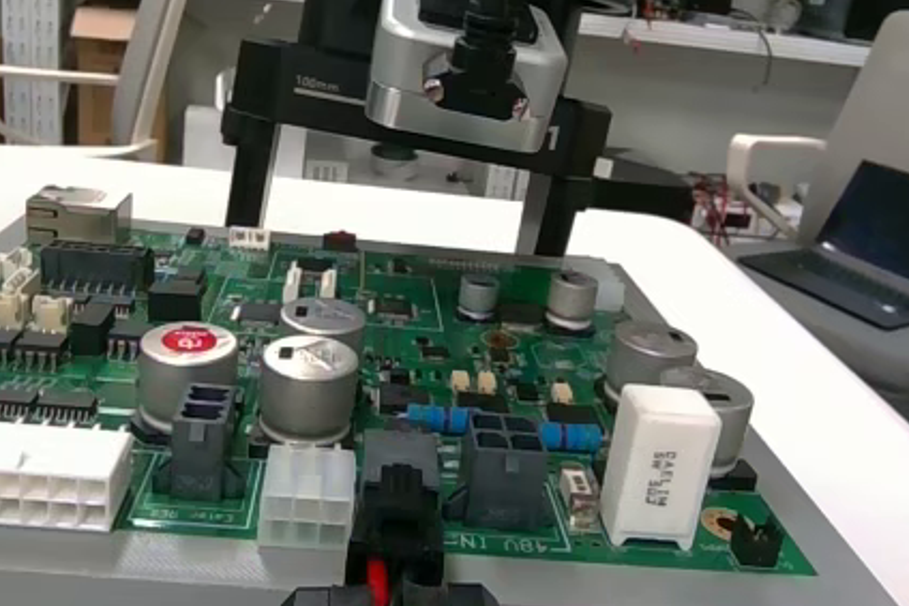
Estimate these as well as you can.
The estimated length of the white relay is 2.5 centimetres.
To grasp the white relay, the gripper must open about 1.6 centimetres.
Looking through the camera, the white relay is about 13.4 centimetres away.
